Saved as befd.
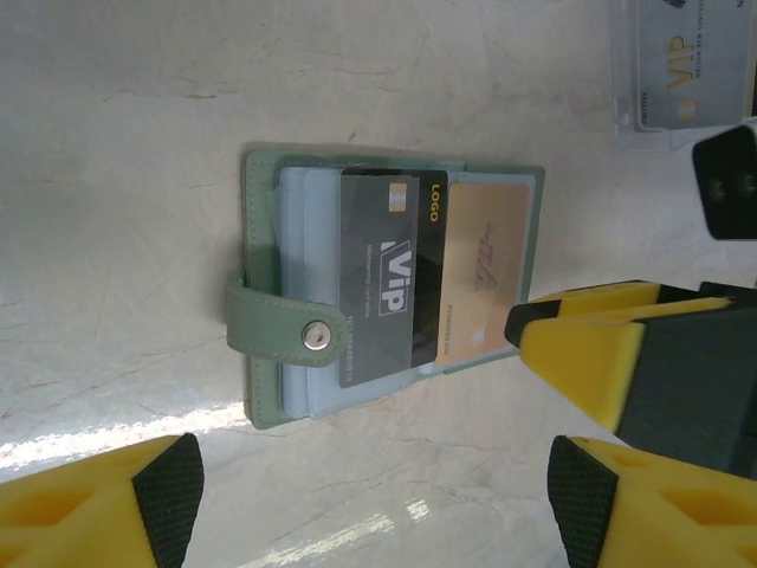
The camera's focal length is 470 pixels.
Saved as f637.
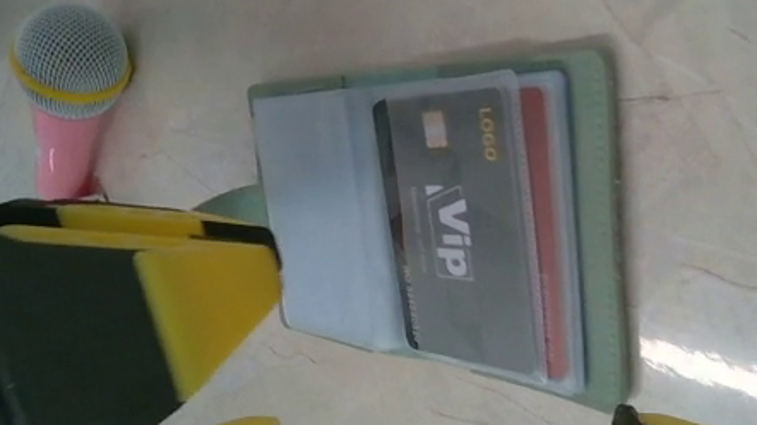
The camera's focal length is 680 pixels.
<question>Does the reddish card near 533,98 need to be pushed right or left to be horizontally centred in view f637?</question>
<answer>left</answer>
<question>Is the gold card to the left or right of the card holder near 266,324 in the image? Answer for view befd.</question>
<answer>right</answer>
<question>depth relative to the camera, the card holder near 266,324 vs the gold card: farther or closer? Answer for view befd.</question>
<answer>closer</answer>
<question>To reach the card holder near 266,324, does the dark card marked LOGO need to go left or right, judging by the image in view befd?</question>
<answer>left</answer>
